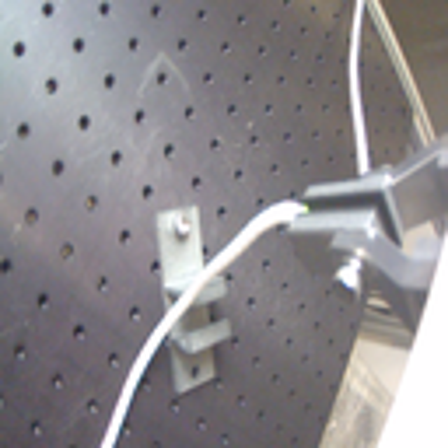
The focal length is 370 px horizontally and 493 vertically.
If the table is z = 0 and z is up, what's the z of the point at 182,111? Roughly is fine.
0 millimetres.
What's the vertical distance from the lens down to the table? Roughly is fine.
207 millimetres.
